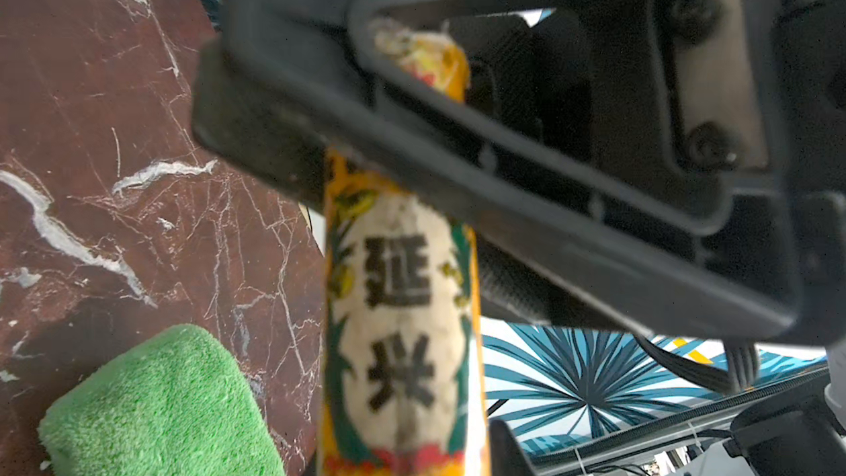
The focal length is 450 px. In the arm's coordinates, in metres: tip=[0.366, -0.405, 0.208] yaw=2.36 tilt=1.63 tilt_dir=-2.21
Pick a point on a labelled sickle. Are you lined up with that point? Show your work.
Labelled sickle: pixel (401, 339)
Going straight down, the gripper lands: below the picture
Error right in the picture ≈ -0.040 m
Error up in the picture ≈ -0.027 m, ignoring height (the point only appears above the landing spot because of the viewpoint)
Picture right, in the arm's axes = (cos(yaw), sin(yaw)) = (cos(2.36), sin(2.36)) = (-0.710, 0.704)
Picture up, in the arm's axes = (-sin(yaw), cos(yaw)) = (-0.704, -0.710)
Move = error right × picture right + error up × picture up = -0.040 × (-0.710, 0.704) + (-0.027) × (-0.704, -0.710) = (0.047, -0.009) m
Target = tip + move = (0.366, -0.405) + (0.047, -0.009) = (0.413, -0.414) m
Distance to move = √(0.047² + (-0.009)²) = 0.048 m
Lined up (within 0.02 m)? 0.048 ≥ 0.02, so no
